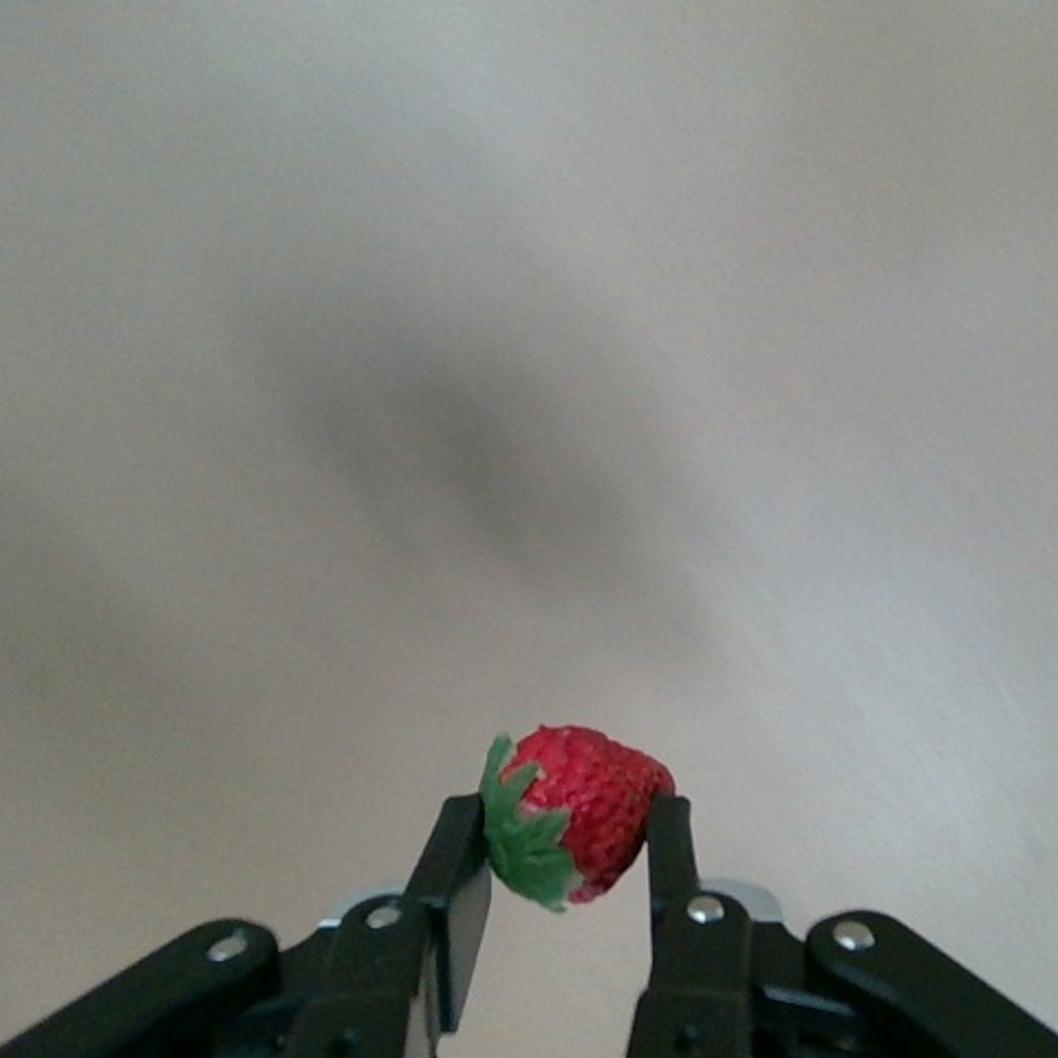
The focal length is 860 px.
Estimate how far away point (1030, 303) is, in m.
0.292
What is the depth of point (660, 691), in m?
0.305
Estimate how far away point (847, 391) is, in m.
0.297
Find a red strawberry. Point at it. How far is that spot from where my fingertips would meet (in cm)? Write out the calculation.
Where the fingertips would meet: at (566, 843), depth ≈ 16.4 cm
Red strawberry: at (565, 794), depth ≈ 14.4 cm
Ahead = object depth - fingertip depth = 14.4 - 16.4 = -2.0 cm
Right of the fingertips ≈ 0.1 cm
Down from the fingertips ≈ -1.5 cm
Distance = √(ahead² + right² + down²) = √((-2.0)² + 0.1² + (-1.5)²) = 2.5 cm
